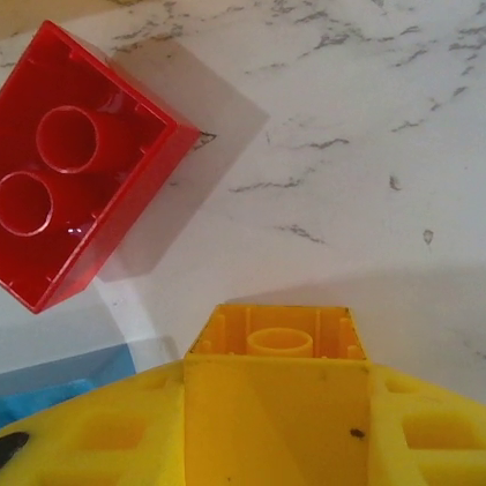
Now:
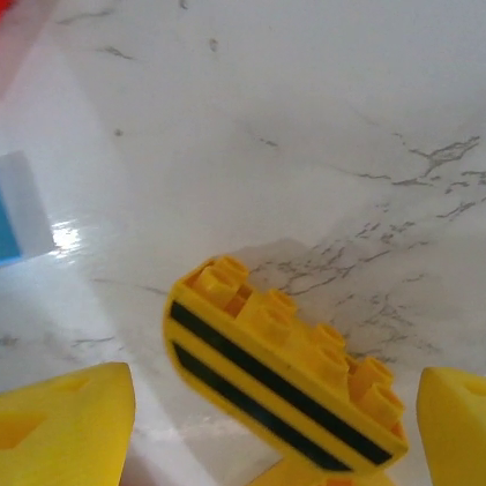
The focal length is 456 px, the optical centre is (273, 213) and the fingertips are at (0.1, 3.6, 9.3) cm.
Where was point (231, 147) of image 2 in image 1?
[439, 357]
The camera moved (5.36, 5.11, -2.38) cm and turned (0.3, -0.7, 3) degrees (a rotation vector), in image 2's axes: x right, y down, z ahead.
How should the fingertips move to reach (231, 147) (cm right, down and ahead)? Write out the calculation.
Same point in image 1: (439, 357)
Lens distortion: small
Corrected for the turn = (439, 357) rotated by (-0.3, 0.7, -3) degrees = (453, 351)
Disparity in x = 453 - 231 = 222 px
Pixels from centre = 453 - 273 = 180 px
Depth = (focal length * move right - pixels from centre * move ahead) / disparity = (456 * 5.36 - 180 * (-2.38)) / 222 = (2444.16 - (-428.4)) / 222 = 2872.56 / 222 = 12.9 cm
Right of the camera = (x - centre x) * depth / focal length = (231 - 273) * 12.9 / 456 = -1.2 cm
Down from the camera = (y - centre y) * depth / focal length = (147 - 213) * 12.9 / 456 = -1.9 cm
Offset = (right, down, depth) - fingertips = (-1.2, -1.9, 12.9) - (0.1, 3.6, 9.3) = (-1.3, -5.5, 3.6) cm
If I closed now, would that point be between the fingertips? no
